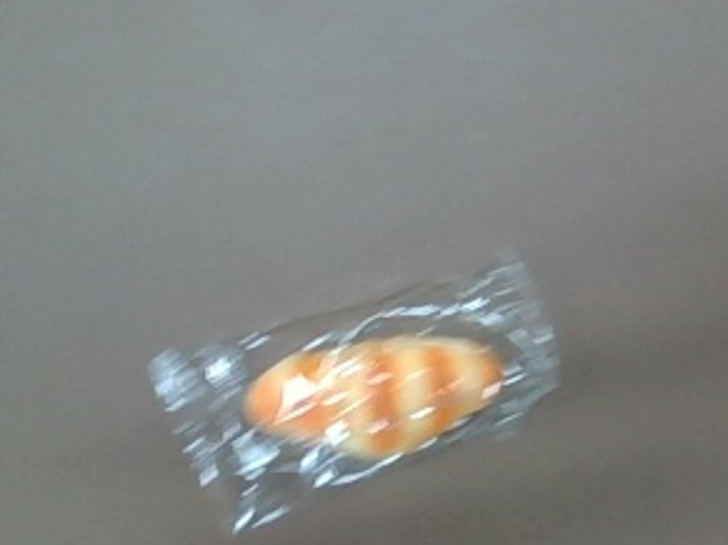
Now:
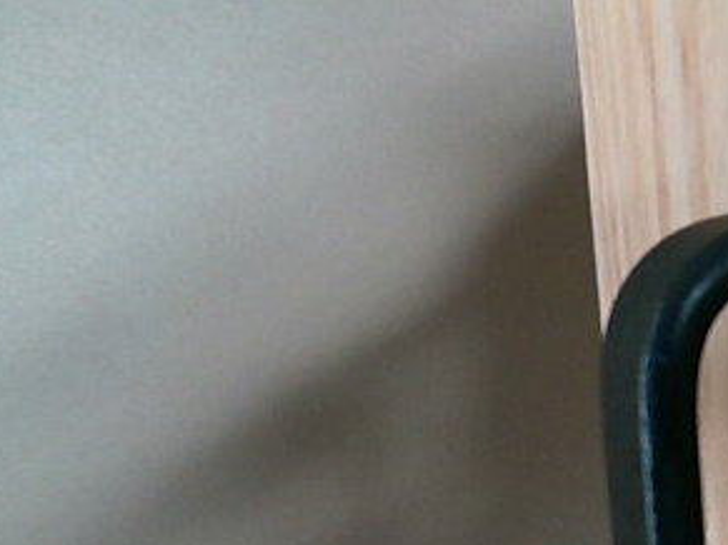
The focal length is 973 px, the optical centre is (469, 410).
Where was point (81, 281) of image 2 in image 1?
out of view
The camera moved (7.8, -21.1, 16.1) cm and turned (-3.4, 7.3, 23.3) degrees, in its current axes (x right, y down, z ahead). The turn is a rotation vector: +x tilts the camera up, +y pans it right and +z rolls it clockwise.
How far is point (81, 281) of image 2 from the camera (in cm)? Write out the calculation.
Same point in image 1: out of view, so can't triangulate
Depth by eye: about 30.4 cm
